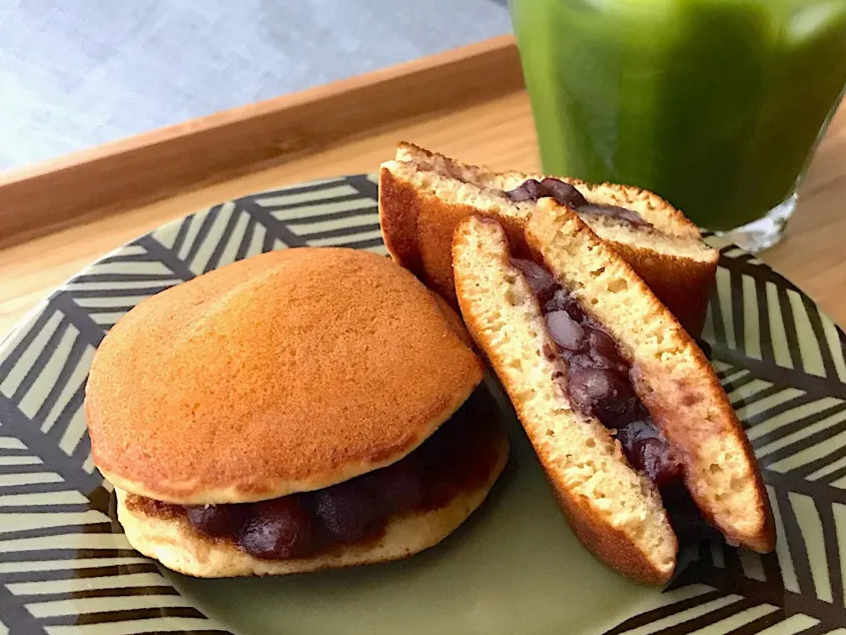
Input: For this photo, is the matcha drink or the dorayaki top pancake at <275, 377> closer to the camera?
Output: dorayaki top pancake
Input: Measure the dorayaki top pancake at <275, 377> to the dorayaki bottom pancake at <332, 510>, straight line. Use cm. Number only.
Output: 3
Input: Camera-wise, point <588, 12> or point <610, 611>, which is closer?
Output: point <610, 611>
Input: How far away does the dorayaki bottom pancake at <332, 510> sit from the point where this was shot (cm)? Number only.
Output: 31
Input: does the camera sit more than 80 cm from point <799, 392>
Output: nope
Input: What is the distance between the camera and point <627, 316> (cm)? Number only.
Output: 32
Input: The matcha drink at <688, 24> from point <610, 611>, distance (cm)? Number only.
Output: 14
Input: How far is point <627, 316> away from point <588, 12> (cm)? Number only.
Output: 9
